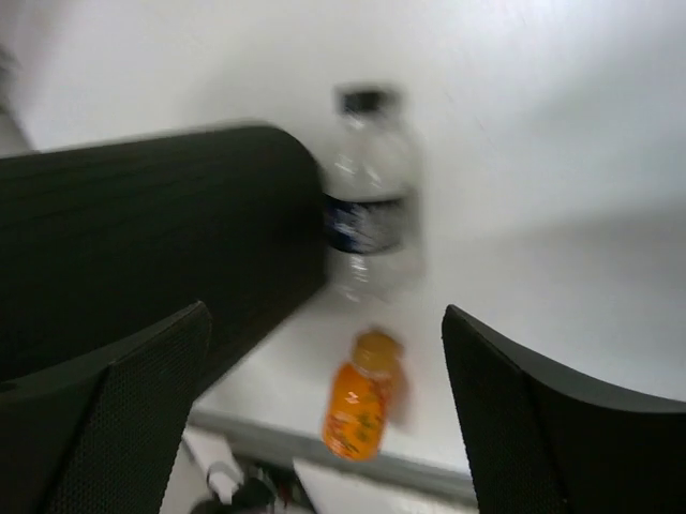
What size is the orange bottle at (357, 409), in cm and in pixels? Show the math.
Physical span ≈ 12.4 cm
Opposite edges: (345, 457), (378, 331)
Span in the image = √((378 - 345)² + (457 - 331)²) = 130 px
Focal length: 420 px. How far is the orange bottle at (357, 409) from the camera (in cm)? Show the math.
Distance from the camera = focal length · physical span / span in the image = 420 · 12.4 / 130 = 40.1 cm
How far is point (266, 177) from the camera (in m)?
0.30
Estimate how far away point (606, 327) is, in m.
0.27
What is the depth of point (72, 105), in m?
0.58
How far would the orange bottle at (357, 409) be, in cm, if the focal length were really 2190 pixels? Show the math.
Distance from the camera = focal length · physical span / span in the image = 2190 · 12.4 / 130 = 208.9 cm
